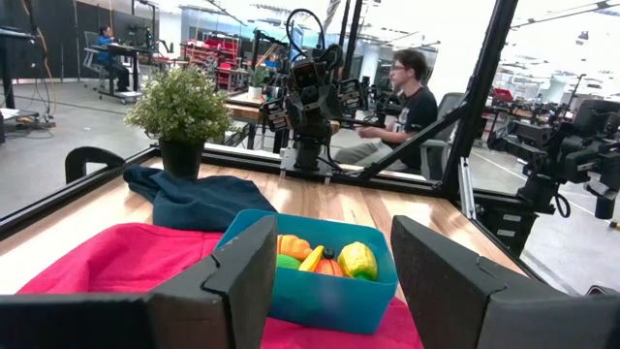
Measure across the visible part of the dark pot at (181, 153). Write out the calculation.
Physical span ≈ 6.9 cm
Edge pixels: (163, 158), (199, 161)
Apparent span = √((199 − 163)² + (161 − 158)²) = 36 px
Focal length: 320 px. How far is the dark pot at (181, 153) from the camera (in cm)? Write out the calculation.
Depth = focal length × physical span / apparent span = 320 × 6.9 / 36 = 61.3 cm
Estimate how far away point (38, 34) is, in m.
3.806
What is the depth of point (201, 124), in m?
0.576
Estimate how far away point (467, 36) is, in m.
4.332
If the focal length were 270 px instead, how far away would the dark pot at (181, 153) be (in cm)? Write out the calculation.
Depth = focal length × physical span / apparent span = 270 × 6.9 / 36 = 51.8 cm
